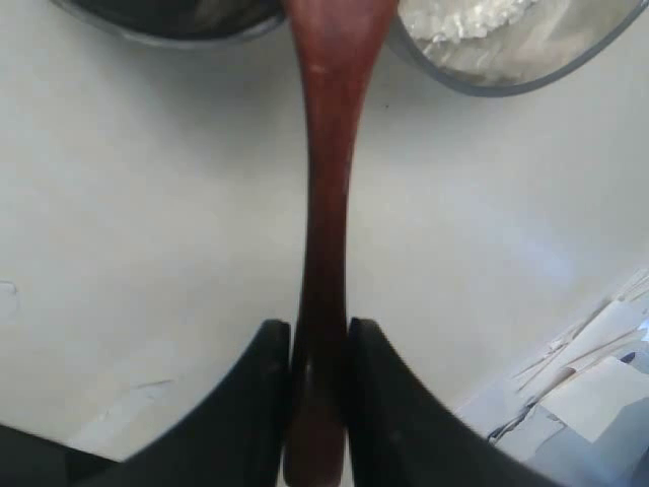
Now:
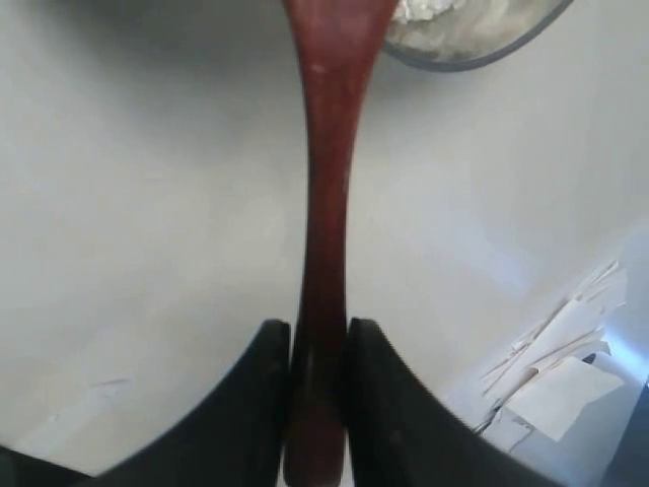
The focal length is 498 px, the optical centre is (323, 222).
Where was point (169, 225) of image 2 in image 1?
[211, 239]
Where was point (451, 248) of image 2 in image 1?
[490, 252]
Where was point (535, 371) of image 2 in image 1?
[572, 371]
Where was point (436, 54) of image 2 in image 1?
[482, 78]
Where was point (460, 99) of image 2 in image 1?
[504, 107]
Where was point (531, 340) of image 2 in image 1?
[570, 339]
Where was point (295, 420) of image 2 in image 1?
on the gripper
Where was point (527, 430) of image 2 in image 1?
[560, 426]
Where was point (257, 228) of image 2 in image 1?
[295, 239]
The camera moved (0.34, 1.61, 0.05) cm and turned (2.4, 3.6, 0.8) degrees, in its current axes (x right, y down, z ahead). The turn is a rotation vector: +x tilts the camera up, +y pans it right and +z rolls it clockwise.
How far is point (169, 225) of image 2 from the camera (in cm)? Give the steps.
Match in image 1: (211, 239)
Lens distortion: small
With the camera's turn undone = (211, 239) rotated by (-2.4, -3.6, -0.8) degrees = (178, 262)
Parallax in y = 262 - 225 = 37 px
Pixels from centre = 262 - 222 = 40 px
Depth = (focal length × move down - pixels from centre × move ahead) / parallax = (498 × 1.61 - 40 × 0.05) / 37 = (801.78 - 2) / 37 = 799.78 / 37 = 21.6 cm
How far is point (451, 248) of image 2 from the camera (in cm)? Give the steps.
Match in image 1: (490, 252)
Lens distortion: small
With the camera's turn undone = (490, 252) rotated by (-2.4, -3.6, -0.8) degrees = (457, 270)
Parallax in y = 270 - 248 = 22 px
Pixels from centre = 270 - 222 = 48 px
Depth = (focal length × move down - pixels from centre × move ahead) / parallax = (498 × 1.61 - 48 × 0.05) / 22 = (801.78 - 2.4) / 22 = 799.38 / 22 = 36.3 cm
